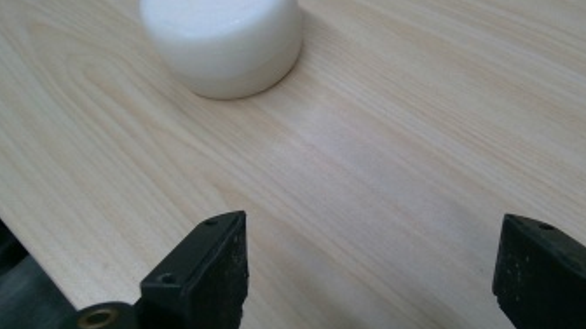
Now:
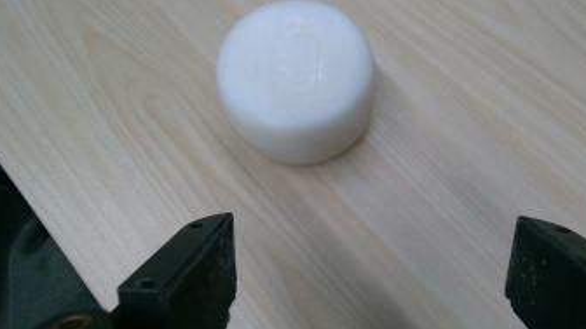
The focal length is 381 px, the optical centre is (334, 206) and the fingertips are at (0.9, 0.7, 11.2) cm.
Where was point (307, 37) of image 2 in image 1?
out of view
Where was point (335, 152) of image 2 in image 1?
[270, 82]
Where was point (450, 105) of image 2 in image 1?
[382, 31]
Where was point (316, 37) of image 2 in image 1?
out of view
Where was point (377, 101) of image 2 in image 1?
[307, 37]
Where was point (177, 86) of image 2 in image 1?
[116, 53]
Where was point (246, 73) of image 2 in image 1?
out of view
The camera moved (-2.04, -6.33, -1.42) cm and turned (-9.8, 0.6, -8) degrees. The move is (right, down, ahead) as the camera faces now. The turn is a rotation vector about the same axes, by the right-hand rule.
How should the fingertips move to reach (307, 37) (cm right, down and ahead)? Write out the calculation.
In image 1: out of view, so can't triangulate
Depth ≈ 15.1 cm
Right of the camera = (x − centre x) × depth ÷ focal length = (307 − 334) × 15.1 ÷ 381 = -1.1 cm
Down from the camera = (y − centre y) × depth ÷ focal length = (37 − 206) × 15.1 ÷ 381 = -6.7 cm
Offset = (right, down, depth) − fingertips = (-1.1, -6.7, 15.1) − (0.9, 0.7, 11.2) = (-2.0, -7.4, 3.9) cm
Between the fingers? no
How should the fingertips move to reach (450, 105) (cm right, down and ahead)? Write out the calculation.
In image 1: (382, 31)
Lens distortion: small
With the camera's turn undone = (382, 31) rotated by (9.8, -0.6, 8) degrees = (414, -46)
Disparity in y = -46 − 105 = -151 px
Pixels from centre = -46 − 206 = -252 px
Depth = (focal length × move down − pixels from centre × move ahead) ÷ disparity = (381 × (-6.33) − (-252) × (-1.42)) ÷ (-151) = (-2411.73 − 357.84) ÷ (-151) = -2769.57 ÷ (-151) = 18.3 cm
Right of the camera = (x − centre x) × depth ÷ focal length = (450 − 334) × 18.3 ÷ 381 = 5.6 cm
Down from the camera = (y − centre y) × depth ÷ focal length = (105 − 206) × 18.3 ÷ 381 = -4.9 cm
Offset = (right, down, depth) − fingertips = (5.6, -4.9, 18.3) − (0.9, 0.7, 11.2) = (4.7, -5.6, 7.1) cm
Between the fingers? no
